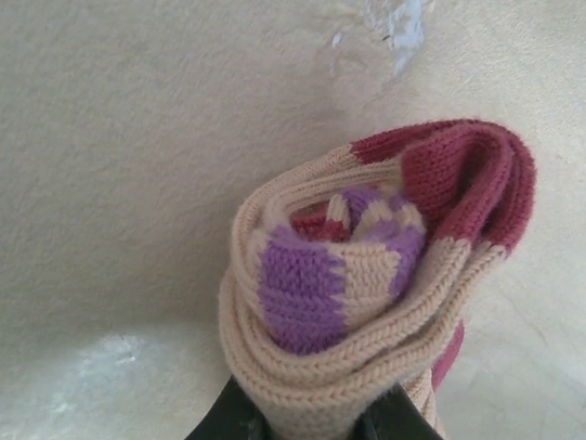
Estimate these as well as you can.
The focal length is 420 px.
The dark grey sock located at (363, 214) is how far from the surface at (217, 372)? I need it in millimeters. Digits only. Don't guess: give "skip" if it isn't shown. skip
